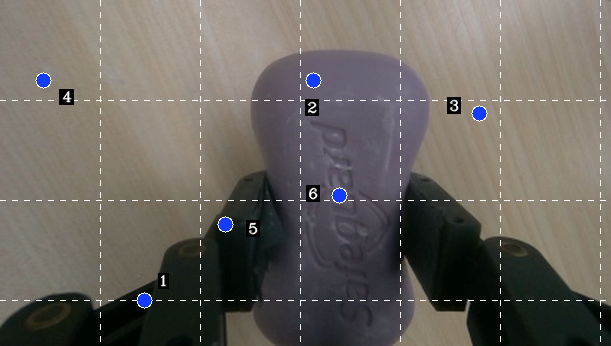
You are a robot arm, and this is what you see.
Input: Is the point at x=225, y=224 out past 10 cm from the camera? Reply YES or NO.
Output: NO
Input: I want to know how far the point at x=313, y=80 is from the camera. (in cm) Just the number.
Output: 7.7
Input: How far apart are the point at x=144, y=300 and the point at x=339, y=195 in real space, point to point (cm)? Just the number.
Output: 4.9
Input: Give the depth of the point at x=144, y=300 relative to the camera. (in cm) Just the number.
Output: 6.5
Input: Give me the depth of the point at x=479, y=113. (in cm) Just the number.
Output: 18.9
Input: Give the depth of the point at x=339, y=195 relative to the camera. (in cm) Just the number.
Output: 8.0
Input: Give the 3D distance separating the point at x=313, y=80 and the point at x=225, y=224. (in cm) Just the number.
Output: 4.0
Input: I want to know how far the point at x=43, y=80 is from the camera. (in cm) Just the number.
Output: 11.5
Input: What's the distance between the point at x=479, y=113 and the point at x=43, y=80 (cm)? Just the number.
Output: 21.6
